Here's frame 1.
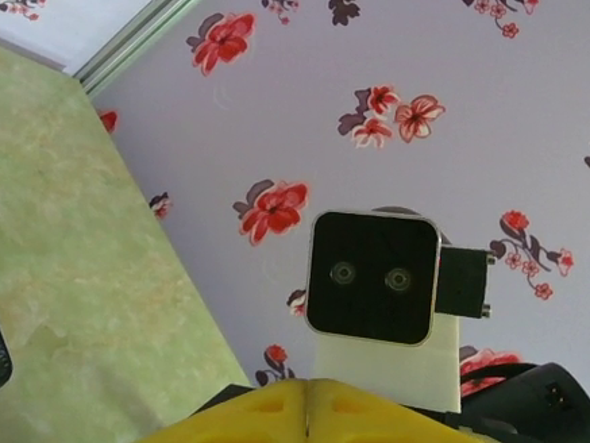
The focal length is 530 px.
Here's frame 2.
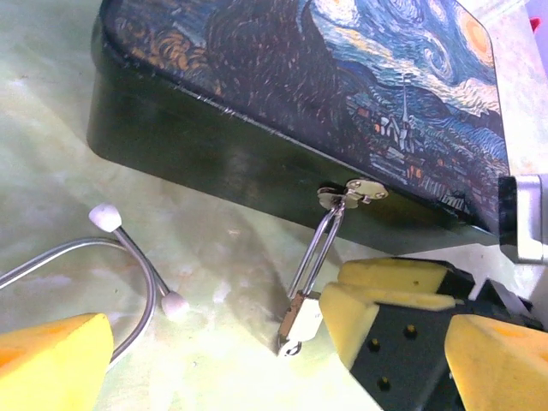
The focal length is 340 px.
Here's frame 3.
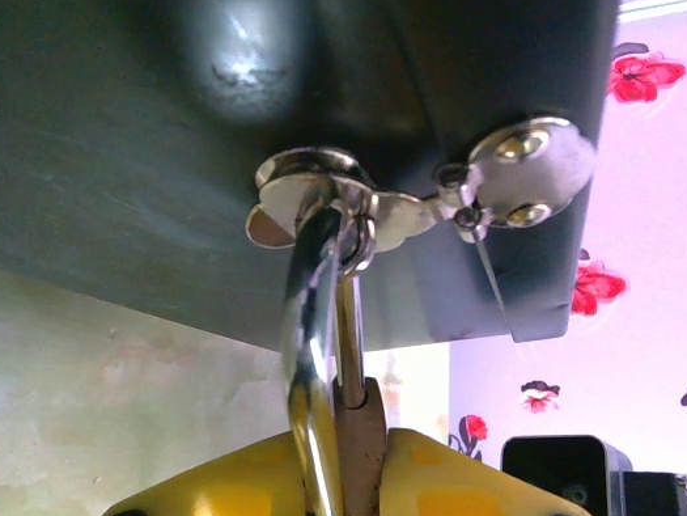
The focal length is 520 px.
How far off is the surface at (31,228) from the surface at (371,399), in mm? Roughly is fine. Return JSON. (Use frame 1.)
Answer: {"value_mm": 525}
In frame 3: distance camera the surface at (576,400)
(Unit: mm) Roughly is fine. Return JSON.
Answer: {"value_mm": 587}
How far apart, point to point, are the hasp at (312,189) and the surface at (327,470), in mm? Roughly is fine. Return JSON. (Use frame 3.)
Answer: {"value_mm": 36}
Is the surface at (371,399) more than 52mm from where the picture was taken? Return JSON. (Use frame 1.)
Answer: {"value": true}
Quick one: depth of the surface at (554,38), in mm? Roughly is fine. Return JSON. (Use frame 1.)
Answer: {"value_mm": 672}
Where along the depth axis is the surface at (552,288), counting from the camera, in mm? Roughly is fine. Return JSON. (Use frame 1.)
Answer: {"value_mm": 659}
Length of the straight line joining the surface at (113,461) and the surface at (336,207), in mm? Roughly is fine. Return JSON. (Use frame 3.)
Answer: {"value_mm": 103}
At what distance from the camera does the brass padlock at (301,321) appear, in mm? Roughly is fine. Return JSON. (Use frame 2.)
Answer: {"value_mm": 189}
